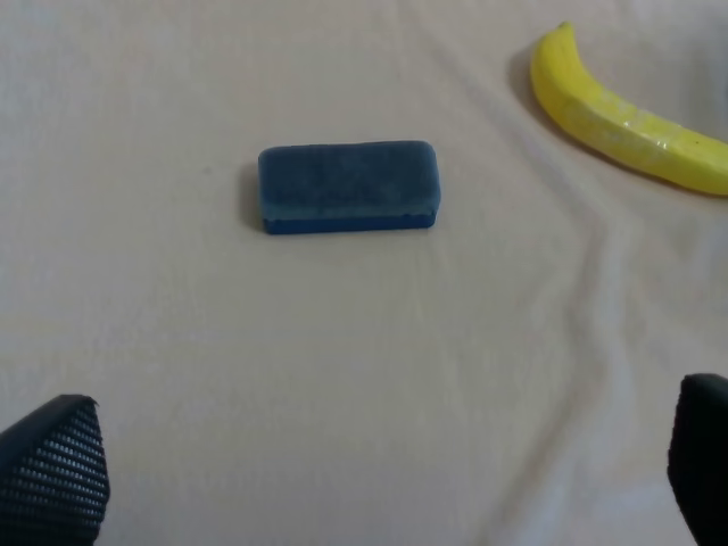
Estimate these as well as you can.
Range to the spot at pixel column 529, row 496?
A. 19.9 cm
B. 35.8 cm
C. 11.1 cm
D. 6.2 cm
B.

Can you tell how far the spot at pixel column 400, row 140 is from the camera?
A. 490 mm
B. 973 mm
A.

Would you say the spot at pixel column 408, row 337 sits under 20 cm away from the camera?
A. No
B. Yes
A.

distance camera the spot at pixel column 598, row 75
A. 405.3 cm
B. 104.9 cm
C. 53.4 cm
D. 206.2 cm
C.

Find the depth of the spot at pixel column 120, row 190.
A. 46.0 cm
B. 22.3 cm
A.

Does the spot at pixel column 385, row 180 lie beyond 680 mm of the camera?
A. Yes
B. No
B.

